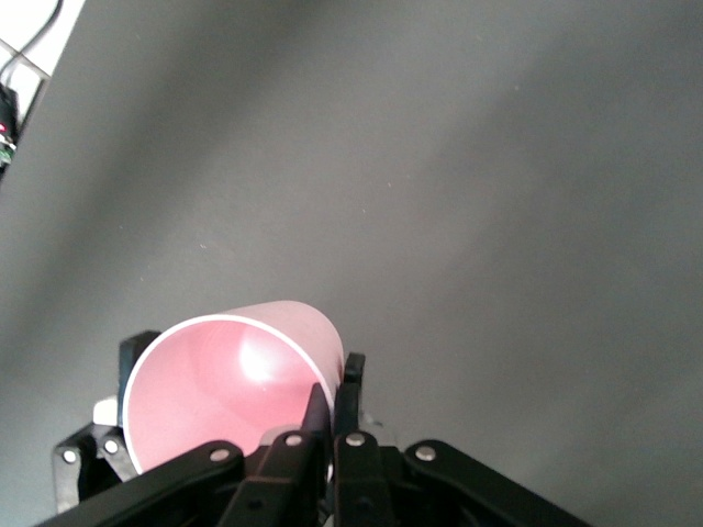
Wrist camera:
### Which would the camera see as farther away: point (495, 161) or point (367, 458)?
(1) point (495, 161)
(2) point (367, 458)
1

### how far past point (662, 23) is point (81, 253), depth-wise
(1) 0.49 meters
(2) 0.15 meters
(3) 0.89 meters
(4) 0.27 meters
2

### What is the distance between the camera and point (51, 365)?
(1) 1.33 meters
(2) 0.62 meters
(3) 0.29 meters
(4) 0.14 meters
2

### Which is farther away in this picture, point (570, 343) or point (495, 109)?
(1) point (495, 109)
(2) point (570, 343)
2

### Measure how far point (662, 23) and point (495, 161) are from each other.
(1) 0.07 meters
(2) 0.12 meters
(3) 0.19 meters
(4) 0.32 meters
3

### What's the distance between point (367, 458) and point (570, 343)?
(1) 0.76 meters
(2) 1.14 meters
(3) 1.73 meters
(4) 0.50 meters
4

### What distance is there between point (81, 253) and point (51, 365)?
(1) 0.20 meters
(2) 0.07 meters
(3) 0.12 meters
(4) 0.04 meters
1

